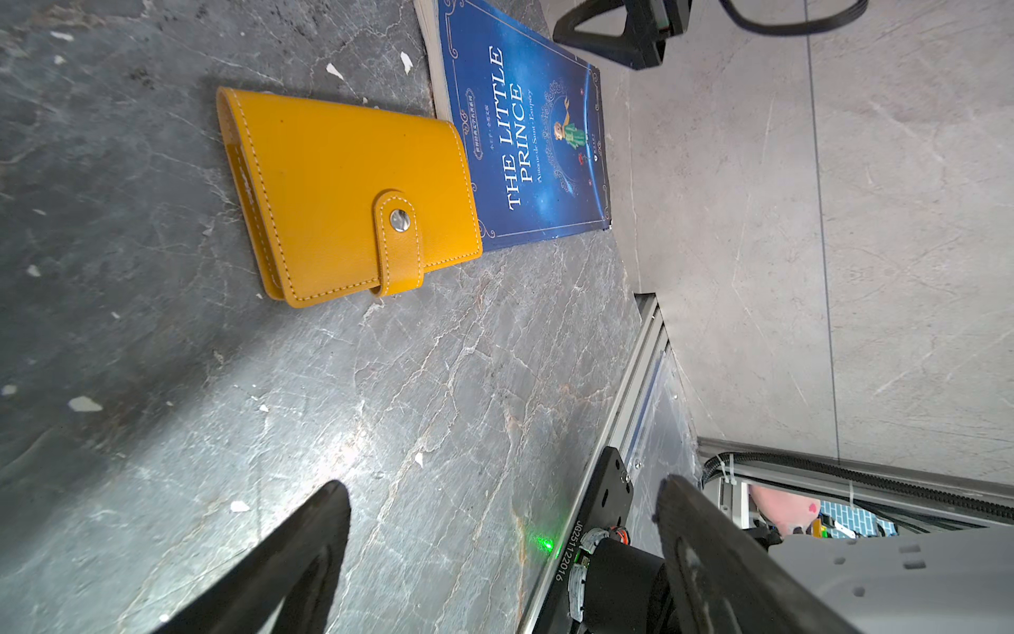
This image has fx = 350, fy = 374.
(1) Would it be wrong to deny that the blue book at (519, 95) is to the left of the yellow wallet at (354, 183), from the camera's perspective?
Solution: No
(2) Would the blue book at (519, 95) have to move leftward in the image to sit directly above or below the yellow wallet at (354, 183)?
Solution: Yes
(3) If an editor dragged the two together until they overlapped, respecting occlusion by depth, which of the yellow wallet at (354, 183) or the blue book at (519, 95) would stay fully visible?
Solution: The yellow wallet
